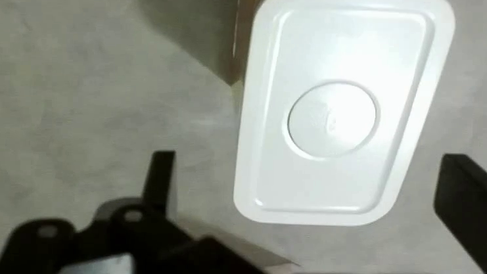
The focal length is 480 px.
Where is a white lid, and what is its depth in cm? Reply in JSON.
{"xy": [349, 42], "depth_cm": 25.0}
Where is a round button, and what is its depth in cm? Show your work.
Pixel: (332, 113)
Edge pixels: (289, 134), (374, 105)
Apparent span = sqrt((374 - 289)^2 + (134 - 105)^2) = 90 px
Physical span: about 5.0 cm
Depth = focal length * physical span / apparent span = 480 * 5.0 / 90 = 26.7 cm
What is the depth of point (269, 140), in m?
0.282
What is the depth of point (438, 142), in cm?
49.1
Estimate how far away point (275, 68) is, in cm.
25.8
